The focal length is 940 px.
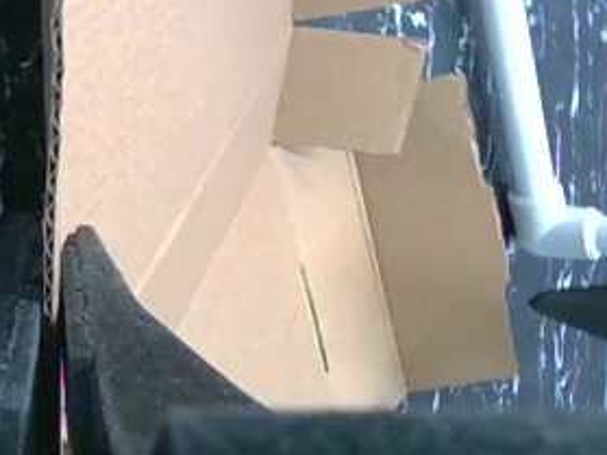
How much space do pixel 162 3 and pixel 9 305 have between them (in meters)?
0.125

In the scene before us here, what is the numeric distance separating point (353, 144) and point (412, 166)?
8.8 centimetres

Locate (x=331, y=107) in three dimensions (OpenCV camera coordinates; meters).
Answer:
(0.010, -0.050, 0.404)

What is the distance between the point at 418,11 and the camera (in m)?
0.556

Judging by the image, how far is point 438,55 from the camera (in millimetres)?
582

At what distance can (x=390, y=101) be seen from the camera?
40.5 cm

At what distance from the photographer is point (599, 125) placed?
864 mm

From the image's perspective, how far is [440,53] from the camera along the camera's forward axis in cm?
58.6

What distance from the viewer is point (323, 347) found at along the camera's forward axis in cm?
46.1

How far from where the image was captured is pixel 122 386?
0.271 feet

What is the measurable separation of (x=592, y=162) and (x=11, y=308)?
796mm

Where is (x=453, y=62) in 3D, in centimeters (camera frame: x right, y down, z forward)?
(8.7, -10.1, 59.9)

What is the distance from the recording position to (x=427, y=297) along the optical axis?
1.736ft

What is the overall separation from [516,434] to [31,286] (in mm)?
83

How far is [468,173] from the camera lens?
1.610 feet

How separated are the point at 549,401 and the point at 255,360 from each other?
43.5cm

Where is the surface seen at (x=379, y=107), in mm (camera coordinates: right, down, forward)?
(30, -50, 405)
